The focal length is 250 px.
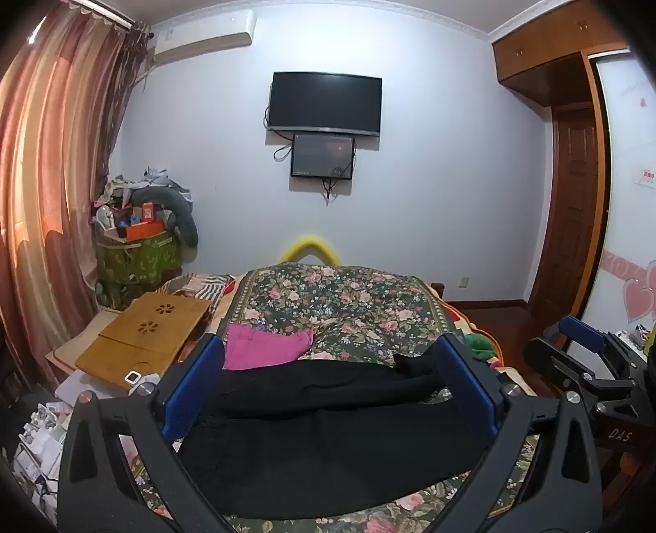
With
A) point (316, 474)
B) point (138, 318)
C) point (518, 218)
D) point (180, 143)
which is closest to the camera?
point (316, 474)

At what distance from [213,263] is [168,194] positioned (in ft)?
2.04

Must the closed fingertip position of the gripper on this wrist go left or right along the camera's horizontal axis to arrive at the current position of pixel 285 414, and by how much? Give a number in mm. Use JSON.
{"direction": "left", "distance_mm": 70}

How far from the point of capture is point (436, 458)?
26.0cm

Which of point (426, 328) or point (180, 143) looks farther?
point (180, 143)

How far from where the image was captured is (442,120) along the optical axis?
1.50 m

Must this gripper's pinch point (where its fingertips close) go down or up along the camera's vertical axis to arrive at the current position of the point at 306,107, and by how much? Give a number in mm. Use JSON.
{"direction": "up", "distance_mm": 1040}

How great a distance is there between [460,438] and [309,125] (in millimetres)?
1663

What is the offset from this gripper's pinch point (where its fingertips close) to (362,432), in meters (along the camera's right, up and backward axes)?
(0.051, -0.221, -0.191)

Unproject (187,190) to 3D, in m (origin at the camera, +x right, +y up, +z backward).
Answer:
(-1.021, 0.536, -1.573)

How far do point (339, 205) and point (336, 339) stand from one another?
1.22 m

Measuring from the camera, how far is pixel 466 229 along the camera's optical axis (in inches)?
69.76

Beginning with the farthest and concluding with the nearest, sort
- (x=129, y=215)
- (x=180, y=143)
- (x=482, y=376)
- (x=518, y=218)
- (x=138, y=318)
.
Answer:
(x=518, y=218) > (x=180, y=143) > (x=129, y=215) > (x=138, y=318) > (x=482, y=376)

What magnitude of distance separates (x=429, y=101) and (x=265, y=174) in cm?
130.0

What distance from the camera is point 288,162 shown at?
1575 millimetres

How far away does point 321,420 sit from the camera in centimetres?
34.1

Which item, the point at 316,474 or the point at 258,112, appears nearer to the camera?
the point at 316,474

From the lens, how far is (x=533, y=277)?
6.189ft

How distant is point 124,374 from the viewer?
0.46 metres

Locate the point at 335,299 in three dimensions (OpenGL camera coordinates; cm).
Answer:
(2.6, -12.6, -91.7)

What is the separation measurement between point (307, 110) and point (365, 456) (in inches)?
66.67

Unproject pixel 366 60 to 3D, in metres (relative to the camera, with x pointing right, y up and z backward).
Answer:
(0.266, 1.450, -1.343)

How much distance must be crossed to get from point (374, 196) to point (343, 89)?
0.77 m

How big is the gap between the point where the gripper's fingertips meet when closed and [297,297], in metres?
0.78

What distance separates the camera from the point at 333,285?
96.9cm

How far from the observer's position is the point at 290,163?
1.52 meters

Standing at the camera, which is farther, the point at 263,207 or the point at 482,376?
the point at 263,207
